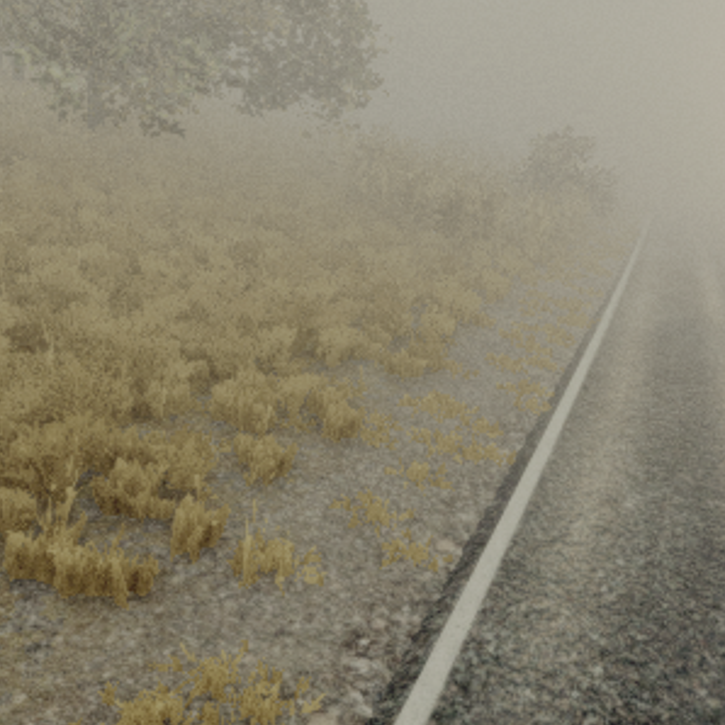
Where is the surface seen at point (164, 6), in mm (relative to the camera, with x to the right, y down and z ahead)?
(-4293, -8061, 19328)

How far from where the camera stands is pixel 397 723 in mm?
4476

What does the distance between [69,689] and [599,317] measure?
13448mm

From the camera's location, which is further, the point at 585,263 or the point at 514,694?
the point at 585,263

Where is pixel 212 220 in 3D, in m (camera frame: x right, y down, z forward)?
(-2.63, -2.59, 15.36)

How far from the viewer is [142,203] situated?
15164 millimetres

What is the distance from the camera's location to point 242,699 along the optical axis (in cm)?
460

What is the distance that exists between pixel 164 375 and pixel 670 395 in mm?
7281

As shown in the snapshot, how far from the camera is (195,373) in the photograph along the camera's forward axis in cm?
909

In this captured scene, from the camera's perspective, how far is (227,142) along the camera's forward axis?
28412 millimetres

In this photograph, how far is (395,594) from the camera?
587 cm

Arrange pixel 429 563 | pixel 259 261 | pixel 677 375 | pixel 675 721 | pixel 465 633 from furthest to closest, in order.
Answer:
pixel 259 261
pixel 677 375
pixel 429 563
pixel 465 633
pixel 675 721

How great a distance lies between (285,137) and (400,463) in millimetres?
28671

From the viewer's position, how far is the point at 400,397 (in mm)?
9732

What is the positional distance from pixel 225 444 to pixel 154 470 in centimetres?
80

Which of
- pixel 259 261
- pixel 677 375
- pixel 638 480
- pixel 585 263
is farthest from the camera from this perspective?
pixel 585 263

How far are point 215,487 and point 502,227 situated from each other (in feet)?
52.9

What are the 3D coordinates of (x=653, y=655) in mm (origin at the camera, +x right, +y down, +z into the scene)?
(2107, 2134, 5267)

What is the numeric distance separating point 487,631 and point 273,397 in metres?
3.79

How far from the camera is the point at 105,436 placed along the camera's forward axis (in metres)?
6.92

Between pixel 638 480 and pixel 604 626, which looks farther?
pixel 638 480

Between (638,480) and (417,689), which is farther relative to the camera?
(638,480)

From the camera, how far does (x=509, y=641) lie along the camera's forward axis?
5.28 m
